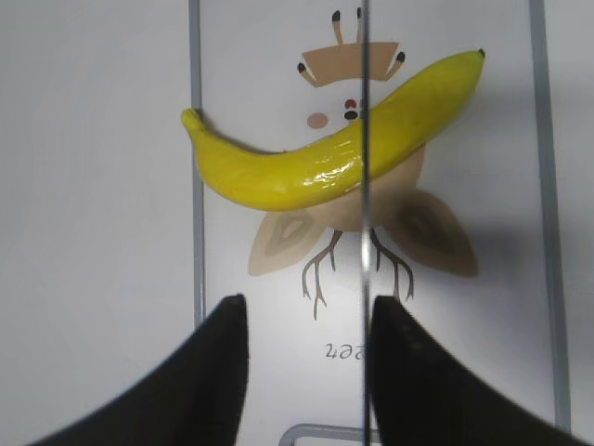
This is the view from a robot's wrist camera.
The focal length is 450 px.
Query: Checking: how far is the banana near (x=333, y=153) from my camera right now? Report lengths in m. Leave out the unit.
Result: 0.249
Query: What distance is the spot at (x=97, y=331) from the camera at? Report lengths in m. Leave out the unit.
Result: 0.328
Query: Looking at this photo, what's the depth of the blade near (x=365, y=232)? Report lengths in m. Leave out the unit.
Result: 0.278
Query: Please tell me the depth of the spot at (x=316, y=203) as seen from the camera. Report lengths in m. Leave out the unit.
Result: 0.265
Query: What's nearer the camera in this picture, the spot at (x=105, y=245) or the spot at (x=88, y=421)?
Result: spot at (x=88, y=421)
